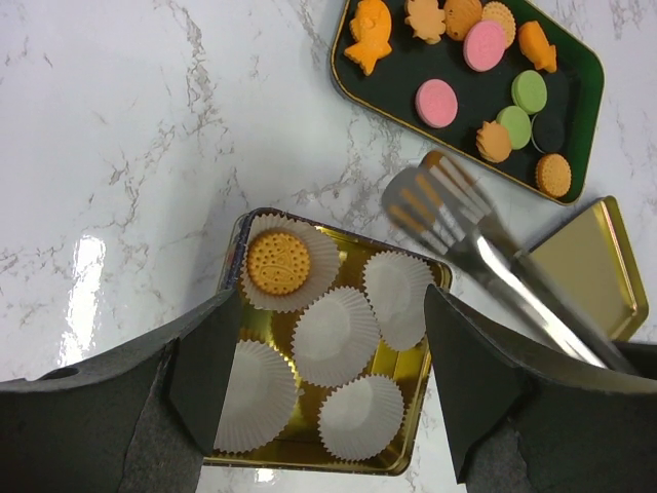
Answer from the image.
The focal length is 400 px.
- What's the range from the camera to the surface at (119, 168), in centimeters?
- 27.7 cm
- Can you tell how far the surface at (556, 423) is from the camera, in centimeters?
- 6.0 cm
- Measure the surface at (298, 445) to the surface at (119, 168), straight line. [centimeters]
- 23.7 cm
